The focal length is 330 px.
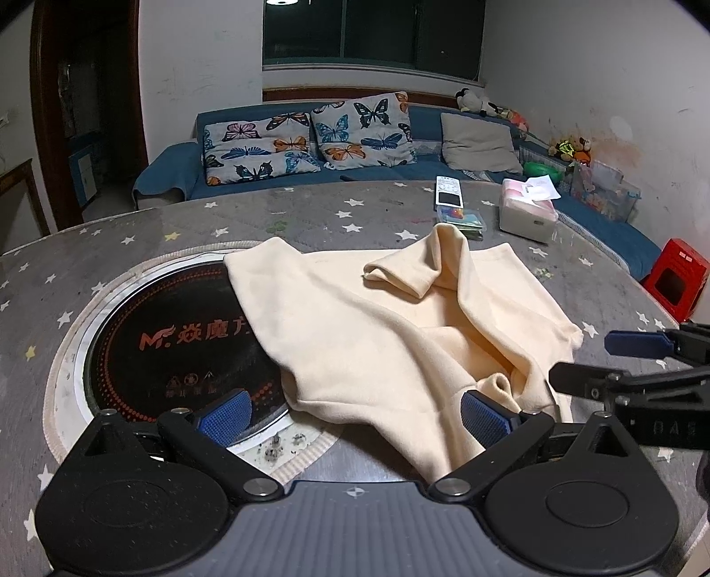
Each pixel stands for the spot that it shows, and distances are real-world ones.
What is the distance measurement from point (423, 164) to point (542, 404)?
2.090 meters

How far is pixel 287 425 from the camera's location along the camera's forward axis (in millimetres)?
209

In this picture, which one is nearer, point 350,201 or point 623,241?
point 350,201

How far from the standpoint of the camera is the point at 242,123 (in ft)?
5.149

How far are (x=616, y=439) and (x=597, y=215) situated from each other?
6.767ft

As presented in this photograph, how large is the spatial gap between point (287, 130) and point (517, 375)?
1870 millimetres

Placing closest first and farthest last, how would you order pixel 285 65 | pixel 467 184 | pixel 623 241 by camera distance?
1. pixel 467 184
2. pixel 623 241
3. pixel 285 65

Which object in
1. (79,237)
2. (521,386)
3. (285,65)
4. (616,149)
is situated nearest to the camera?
(521,386)

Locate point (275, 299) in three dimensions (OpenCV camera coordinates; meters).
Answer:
(-0.074, -0.012, 0.296)

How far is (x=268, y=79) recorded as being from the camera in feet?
6.208

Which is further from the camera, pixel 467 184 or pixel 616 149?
pixel 616 149

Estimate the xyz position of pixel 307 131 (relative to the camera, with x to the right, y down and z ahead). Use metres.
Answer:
(-0.288, -1.047, 1.697)

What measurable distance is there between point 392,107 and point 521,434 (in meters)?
2.122

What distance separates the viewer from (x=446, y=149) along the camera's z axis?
6.542 ft

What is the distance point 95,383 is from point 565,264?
22.57 inches

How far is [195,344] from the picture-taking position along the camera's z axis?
26.4 centimetres

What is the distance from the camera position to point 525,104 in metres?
2.127

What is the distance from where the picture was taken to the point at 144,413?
20.5cm

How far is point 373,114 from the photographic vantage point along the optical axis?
1.737 metres

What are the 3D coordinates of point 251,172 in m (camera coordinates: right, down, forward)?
(-0.533, -0.704, 1.504)

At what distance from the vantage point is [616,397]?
4.50 inches

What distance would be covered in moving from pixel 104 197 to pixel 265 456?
11.400 feet

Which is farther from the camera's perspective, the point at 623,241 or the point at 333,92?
the point at 333,92
